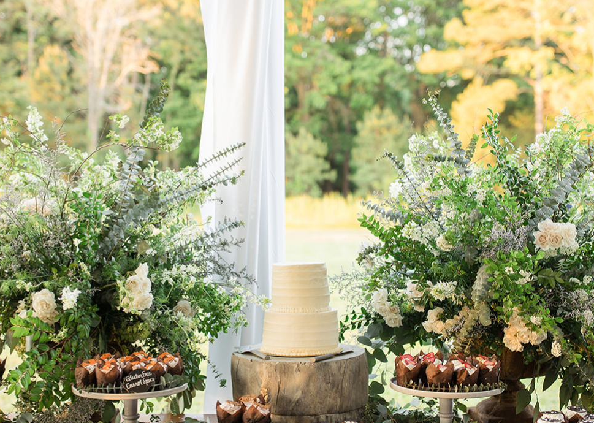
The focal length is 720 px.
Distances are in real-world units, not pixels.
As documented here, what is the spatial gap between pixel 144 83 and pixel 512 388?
3768 mm

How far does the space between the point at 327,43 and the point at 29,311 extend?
3.83 meters

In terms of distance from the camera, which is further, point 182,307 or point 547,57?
point 547,57

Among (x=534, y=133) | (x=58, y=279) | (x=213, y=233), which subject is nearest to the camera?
(x=58, y=279)

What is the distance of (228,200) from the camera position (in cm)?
226

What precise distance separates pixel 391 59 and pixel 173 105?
5.11 ft

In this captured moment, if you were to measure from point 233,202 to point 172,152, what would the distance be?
2219 mm

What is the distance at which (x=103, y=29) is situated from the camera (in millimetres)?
5168

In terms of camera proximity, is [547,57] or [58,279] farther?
[547,57]

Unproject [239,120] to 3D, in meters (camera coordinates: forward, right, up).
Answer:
(2.28, -0.18, 0.29)

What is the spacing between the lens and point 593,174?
194cm

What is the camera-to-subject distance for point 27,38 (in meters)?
5.14

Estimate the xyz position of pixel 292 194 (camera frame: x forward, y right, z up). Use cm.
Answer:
(490, -3, 12)

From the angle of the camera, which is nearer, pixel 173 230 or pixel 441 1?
pixel 173 230

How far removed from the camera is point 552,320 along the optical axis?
1.68 metres

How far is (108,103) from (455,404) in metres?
3.76

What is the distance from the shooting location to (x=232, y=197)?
2263 millimetres

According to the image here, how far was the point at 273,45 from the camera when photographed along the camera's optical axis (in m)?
2.36

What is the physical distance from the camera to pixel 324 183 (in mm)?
4944

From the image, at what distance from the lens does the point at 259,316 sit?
2281 mm

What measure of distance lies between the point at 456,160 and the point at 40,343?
1.20m

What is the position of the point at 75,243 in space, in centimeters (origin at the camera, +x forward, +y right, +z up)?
(177, -55, -8)

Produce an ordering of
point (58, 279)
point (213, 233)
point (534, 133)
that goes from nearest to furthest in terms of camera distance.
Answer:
point (58, 279)
point (213, 233)
point (534, 133)
